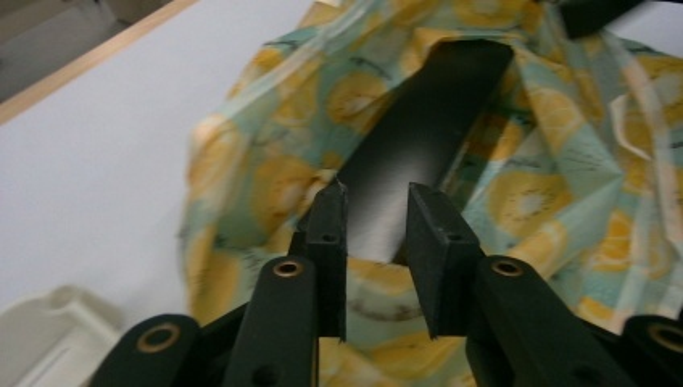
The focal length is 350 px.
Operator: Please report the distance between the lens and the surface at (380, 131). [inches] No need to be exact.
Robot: Its depth is about 8 inches.
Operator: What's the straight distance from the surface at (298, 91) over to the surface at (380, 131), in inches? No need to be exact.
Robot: Just about 2 inches.
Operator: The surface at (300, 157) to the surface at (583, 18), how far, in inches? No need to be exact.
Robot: ~6 inches
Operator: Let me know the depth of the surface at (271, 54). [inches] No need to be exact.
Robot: That's 8 inches.
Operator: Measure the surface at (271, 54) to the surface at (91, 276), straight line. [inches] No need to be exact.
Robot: Just about 7 inches.
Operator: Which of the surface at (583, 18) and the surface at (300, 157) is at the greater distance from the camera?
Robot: The surface at (300, 157) is further.
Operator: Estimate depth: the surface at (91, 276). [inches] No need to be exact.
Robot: The depth is 9 inches.
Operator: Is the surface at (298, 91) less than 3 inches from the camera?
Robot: No
